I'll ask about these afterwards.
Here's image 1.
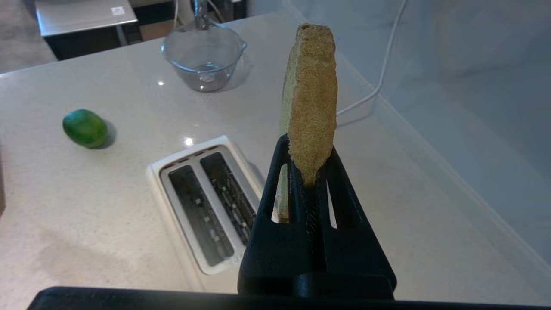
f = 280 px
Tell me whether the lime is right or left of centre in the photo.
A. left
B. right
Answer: A.
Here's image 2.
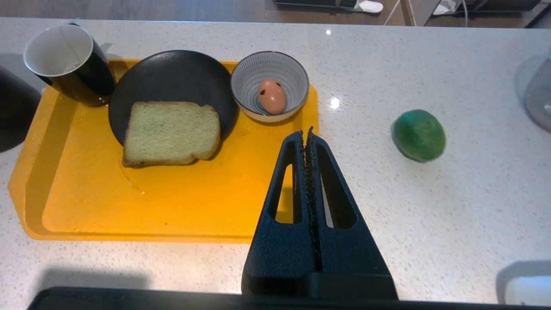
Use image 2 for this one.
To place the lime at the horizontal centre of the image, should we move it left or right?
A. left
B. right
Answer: A.
